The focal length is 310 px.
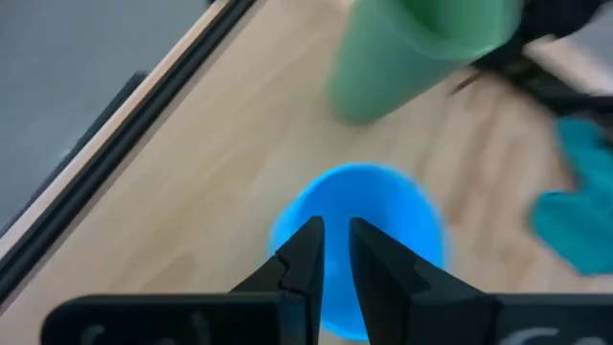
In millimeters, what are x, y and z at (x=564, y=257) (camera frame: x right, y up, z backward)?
(414, -132, -497)

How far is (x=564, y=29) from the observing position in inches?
16.14

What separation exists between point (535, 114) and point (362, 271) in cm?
65.5

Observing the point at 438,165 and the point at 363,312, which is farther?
the point at 438,165

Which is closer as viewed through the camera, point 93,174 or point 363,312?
point 363,312

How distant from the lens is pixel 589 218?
515 millimetres

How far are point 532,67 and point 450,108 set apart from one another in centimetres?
16.3

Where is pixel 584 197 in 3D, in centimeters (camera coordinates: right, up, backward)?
(46.4, -3.7, -51.6)

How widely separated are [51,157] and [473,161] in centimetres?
125.8

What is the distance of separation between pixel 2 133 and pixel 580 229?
1.570m

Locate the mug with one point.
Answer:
(384, 216)

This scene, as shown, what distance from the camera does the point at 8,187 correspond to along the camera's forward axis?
977mm

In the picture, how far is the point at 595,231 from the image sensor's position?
0.511 meters

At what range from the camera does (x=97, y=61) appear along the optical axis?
1.175m

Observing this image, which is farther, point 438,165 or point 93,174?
point 438,165

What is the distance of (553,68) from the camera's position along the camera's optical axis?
0.540 meters

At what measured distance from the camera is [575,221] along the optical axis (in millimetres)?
517

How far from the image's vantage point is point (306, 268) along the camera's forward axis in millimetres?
68
